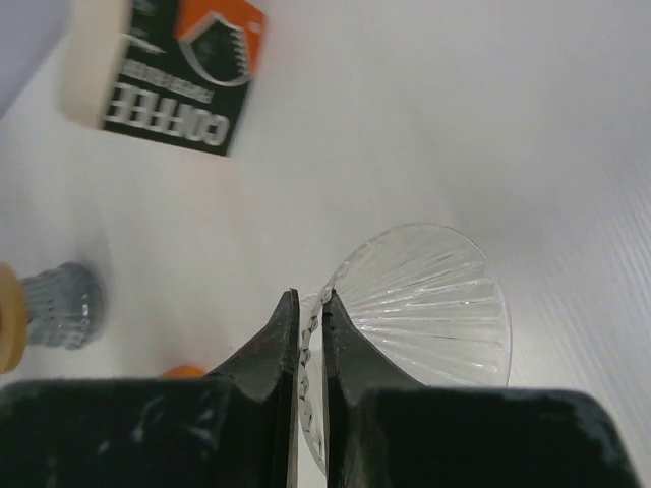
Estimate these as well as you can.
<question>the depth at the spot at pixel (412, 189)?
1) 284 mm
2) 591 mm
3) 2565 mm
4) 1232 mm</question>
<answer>1) 284 mm</answer>
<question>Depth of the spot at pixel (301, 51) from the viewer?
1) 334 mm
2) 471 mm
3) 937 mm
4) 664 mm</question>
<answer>1) 334 mm</answer>
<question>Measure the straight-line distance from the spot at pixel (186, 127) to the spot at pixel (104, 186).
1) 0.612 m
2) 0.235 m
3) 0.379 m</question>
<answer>2) 0.235 m</answer>
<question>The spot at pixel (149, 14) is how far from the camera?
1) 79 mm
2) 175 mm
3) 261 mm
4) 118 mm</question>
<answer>3) 261 mm</answer>
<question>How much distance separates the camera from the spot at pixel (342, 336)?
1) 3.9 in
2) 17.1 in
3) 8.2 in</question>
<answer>1) 3.9 in</answer>
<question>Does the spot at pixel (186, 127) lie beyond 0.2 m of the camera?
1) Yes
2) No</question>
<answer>1) Yes</answer>
